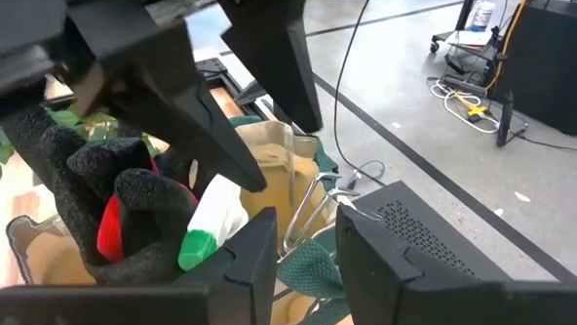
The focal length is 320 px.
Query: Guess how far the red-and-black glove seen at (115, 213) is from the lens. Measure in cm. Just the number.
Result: 15.3
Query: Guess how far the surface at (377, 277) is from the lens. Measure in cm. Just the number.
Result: 7.3
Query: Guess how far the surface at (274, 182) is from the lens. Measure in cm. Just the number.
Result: 23.7
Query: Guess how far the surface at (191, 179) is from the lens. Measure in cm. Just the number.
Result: 17.8
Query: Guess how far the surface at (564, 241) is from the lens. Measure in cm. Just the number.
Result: 130.9
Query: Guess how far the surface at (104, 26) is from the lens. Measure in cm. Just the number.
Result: 8.9
